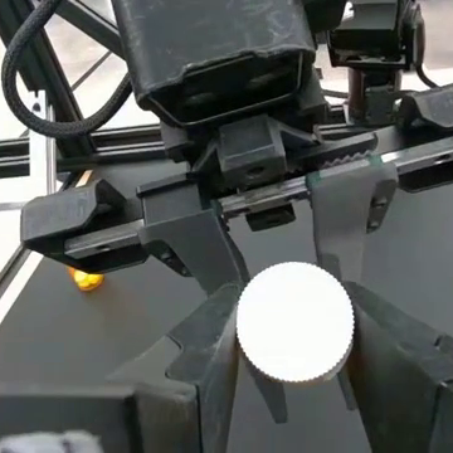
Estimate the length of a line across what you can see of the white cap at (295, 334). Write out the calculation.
Actual span ≈ 2.5 cm
Opposite edges: (295, 262), (295, 381)
Apparent span = 381 - 262 = 119 px
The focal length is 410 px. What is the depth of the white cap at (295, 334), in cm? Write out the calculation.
Depth = focal length × actual span / apparent span = 410 × 2.5 / 119 = 8.6 cm
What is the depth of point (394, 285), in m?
0.30
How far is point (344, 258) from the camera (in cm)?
13.5
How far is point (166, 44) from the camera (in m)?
0.09
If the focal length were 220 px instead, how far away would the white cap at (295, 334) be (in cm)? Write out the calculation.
Depth = focal length × actual span / apparent span = 220 × 2.5 / 119 = 4.6 cm
